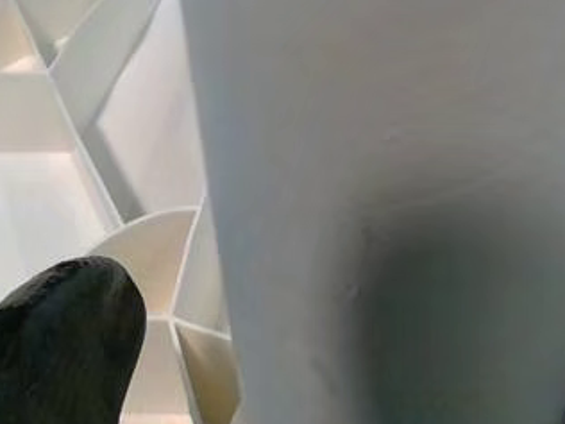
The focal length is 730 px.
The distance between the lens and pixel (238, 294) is 7.2 cm.
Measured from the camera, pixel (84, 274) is 9.2 cm away.
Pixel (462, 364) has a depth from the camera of 6.1 cm.
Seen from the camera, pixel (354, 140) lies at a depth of 5.7 cm.
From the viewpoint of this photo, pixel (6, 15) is 29.5 cm away.
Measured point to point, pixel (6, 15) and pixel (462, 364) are 28.3 cm apart.
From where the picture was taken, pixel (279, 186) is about 6.2 cm away.
